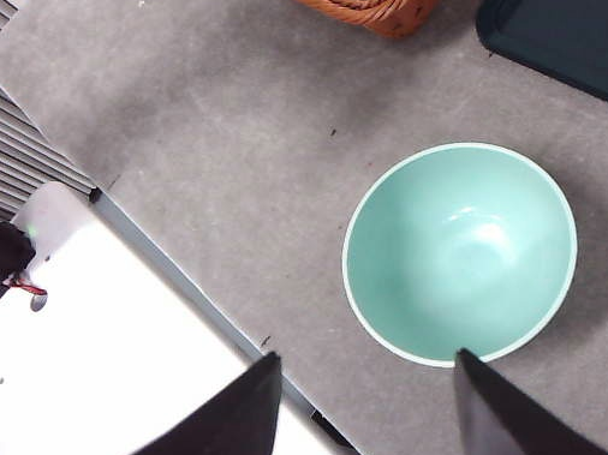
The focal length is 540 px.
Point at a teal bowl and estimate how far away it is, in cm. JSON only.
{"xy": [460, 246], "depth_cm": 33.0}
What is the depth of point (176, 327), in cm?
39.3
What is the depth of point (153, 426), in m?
0.37
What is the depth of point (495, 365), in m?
0.30
